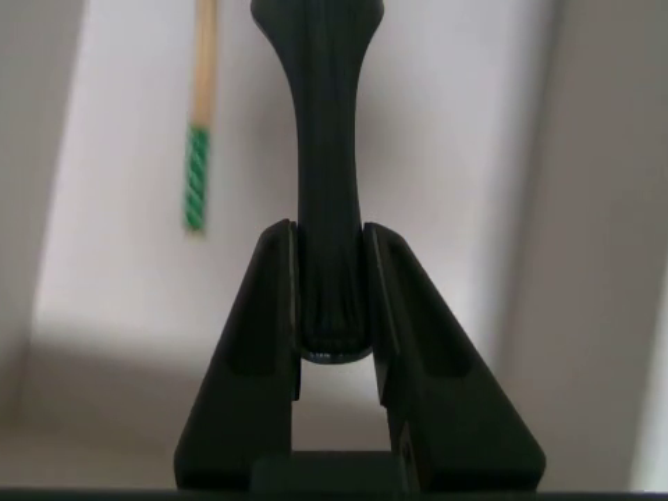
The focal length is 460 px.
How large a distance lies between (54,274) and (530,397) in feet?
1.036

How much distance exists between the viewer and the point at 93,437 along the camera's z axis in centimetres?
30.1

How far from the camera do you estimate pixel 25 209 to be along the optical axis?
279 millimetres

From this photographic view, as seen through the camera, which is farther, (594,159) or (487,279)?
(487,279)

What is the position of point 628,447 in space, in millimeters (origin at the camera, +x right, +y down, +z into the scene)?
(113, 76, 183)

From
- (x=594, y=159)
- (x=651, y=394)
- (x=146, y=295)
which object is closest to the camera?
(x=651, y=394)

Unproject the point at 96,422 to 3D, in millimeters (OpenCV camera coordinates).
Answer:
(-169, 123, 309)

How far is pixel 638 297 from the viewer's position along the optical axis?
0.630 ft

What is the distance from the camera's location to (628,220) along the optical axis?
20.6cm

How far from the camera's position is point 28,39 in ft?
0.842

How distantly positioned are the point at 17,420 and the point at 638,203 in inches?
15.12

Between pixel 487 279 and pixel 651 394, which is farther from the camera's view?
pixel 487 279

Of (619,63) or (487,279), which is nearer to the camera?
(619,63)

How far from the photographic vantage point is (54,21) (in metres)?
0.278

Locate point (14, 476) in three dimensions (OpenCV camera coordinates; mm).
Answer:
(-178, 126, 237)

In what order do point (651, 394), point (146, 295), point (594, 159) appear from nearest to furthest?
point (651, 394) < point (594, 159) < point (146, 295)

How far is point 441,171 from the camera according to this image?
0.319 m

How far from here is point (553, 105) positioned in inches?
11.53

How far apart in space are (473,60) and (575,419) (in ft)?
0.755

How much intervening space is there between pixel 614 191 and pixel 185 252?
25.4 cm

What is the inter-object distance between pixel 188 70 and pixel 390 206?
17.1 centimetres

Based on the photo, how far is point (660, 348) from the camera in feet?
0.585
